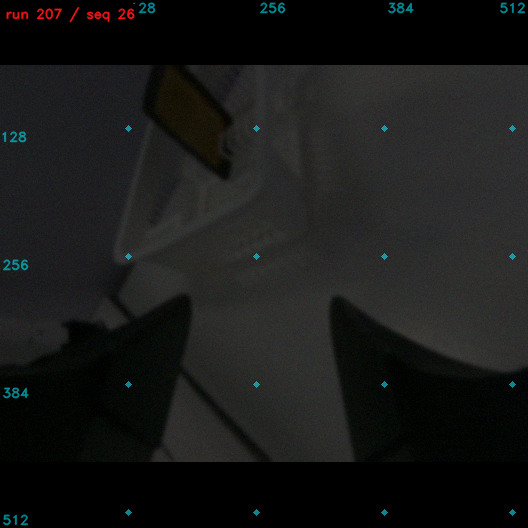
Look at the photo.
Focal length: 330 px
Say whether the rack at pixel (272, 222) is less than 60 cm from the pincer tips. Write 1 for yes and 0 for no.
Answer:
1
